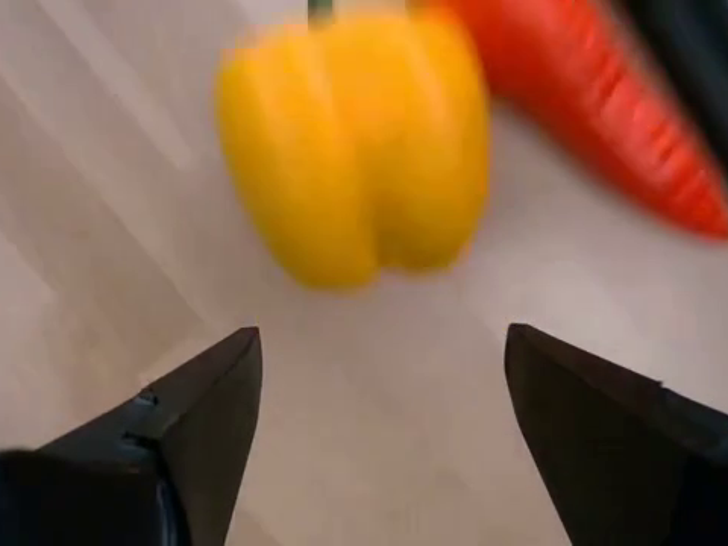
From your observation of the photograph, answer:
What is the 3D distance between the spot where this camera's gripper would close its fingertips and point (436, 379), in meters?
0.102

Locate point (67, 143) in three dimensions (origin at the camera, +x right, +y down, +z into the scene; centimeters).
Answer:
(-12.1, -5.3, 19.2)

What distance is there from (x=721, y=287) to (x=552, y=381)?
0.461 feet

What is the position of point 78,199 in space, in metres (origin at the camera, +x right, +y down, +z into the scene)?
(-0.120, -0.031, 0.197)

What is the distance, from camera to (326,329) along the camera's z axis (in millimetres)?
203

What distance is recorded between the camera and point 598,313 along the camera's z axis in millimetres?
193

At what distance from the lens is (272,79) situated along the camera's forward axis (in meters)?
0.117

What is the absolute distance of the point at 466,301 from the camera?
196 mm

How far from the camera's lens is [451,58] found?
0.392ft

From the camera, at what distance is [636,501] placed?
0.068m

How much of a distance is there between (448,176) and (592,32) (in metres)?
0.067

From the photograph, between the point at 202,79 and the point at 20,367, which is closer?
the point at 202,79

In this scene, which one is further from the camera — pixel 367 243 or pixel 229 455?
pixel 367 243

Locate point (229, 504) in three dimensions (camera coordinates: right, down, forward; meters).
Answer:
(-0.024, 0.041, 0.086)

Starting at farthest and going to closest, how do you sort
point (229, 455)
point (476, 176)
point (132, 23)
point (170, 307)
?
point (170, 307), point (132, 23), point (476, 176), point (229, 455)

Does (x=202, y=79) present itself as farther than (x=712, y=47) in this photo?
Yes

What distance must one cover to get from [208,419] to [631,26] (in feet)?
0.577

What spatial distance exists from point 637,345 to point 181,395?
18.1 cm

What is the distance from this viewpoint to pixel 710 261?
18.5cm

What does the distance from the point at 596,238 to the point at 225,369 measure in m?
0.155

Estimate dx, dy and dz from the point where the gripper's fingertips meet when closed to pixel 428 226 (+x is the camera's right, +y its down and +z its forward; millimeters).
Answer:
(13, -31, 14)

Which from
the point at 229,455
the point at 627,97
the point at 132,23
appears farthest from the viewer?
the point at 132,23

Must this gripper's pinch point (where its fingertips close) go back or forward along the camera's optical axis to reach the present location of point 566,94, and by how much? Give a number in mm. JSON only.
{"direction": "forward", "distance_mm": 40}

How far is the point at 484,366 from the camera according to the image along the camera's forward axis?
0.663 feet

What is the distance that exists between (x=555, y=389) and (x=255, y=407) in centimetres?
5.8

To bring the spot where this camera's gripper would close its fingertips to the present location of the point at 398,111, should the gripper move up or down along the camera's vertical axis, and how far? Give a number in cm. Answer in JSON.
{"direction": "up", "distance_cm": 5.8}

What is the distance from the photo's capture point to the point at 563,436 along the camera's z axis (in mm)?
85
